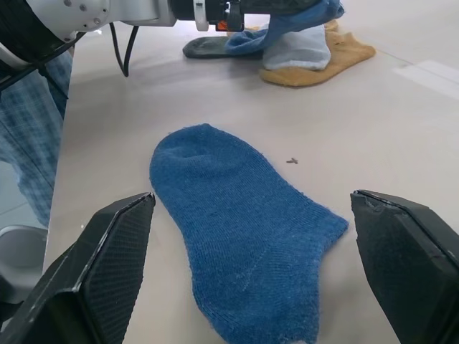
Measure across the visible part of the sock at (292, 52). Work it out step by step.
True span ≈ 7.8 cm
Edges: (263, 60), (327, 45)
Apparent span = √((327 - 263)² + (60 - 45)²) = 66 px
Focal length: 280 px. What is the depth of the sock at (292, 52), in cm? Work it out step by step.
Depth = focal length × true span / apparent span = 280 × 7.8 / 66 = 33.1 cm
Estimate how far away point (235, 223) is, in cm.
16.6
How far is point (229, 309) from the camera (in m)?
0.126
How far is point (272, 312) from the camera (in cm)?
12.2
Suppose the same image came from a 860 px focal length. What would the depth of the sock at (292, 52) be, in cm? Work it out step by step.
Depth = focal length × true span / apparent span = 860 × 7.8 / 66 = 101.6 cm
